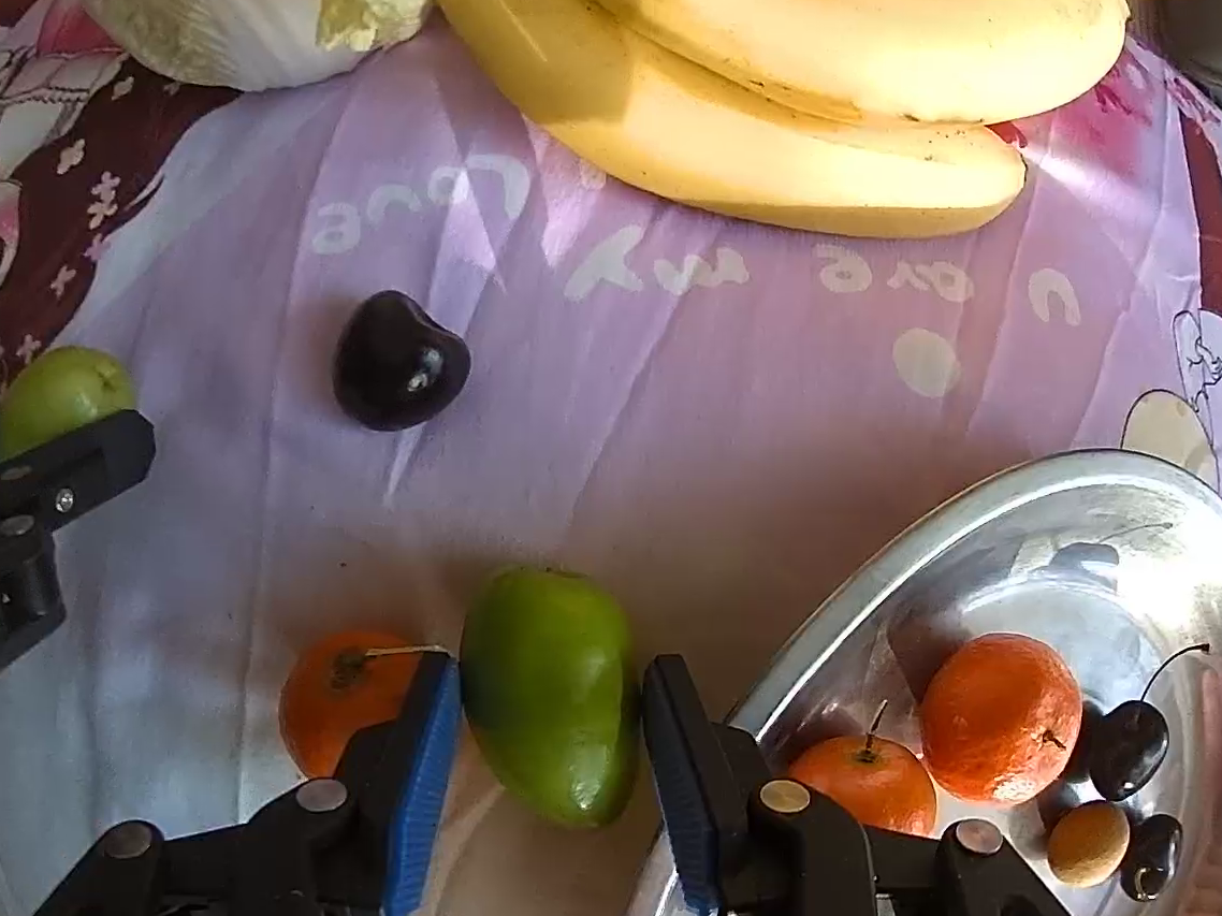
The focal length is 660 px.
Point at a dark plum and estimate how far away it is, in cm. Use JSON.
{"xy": [401, 376], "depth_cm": 13.3}
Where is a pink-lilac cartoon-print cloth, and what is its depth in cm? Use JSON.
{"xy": [642, 408], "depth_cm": 14.7}
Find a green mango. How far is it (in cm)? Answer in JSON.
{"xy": [551, 693], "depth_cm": 11.5}
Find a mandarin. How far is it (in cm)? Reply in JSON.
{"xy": [336, 693], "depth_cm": 12.0}
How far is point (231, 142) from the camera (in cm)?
16.0
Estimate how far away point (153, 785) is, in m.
0.144
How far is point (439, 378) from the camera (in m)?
0.135
